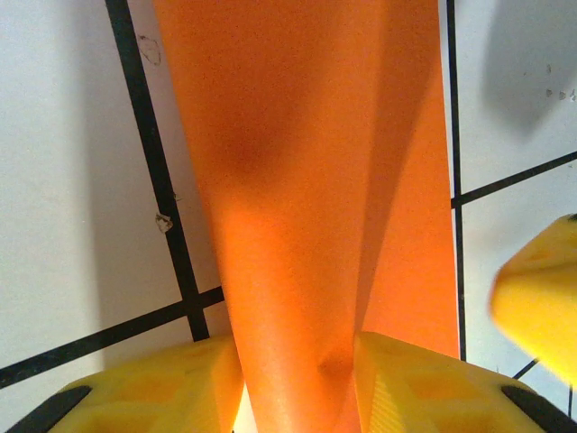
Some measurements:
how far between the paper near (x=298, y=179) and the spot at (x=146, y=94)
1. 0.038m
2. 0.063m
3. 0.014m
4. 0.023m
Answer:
1
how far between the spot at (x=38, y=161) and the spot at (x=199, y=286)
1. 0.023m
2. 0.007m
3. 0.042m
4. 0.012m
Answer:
3
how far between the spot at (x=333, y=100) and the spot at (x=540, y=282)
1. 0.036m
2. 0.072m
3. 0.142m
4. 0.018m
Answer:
2
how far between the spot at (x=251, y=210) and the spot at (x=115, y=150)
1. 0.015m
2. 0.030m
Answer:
2
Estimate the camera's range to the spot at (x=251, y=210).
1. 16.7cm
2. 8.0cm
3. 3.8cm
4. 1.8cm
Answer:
2
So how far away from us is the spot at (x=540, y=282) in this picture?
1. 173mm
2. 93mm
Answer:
2
